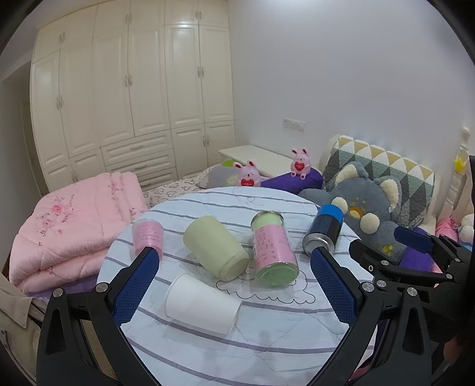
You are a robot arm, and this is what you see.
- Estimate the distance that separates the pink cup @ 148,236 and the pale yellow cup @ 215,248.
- around 5.3 inches
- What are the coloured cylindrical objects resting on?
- A white table
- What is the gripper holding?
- The gripper doesn't appear to be holding anything.
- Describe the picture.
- Black gripper fingers reach toward a white table holding several coloured cylindrical objects, in a bedroom with a cream wardrobe, a pink cover and plush toys.
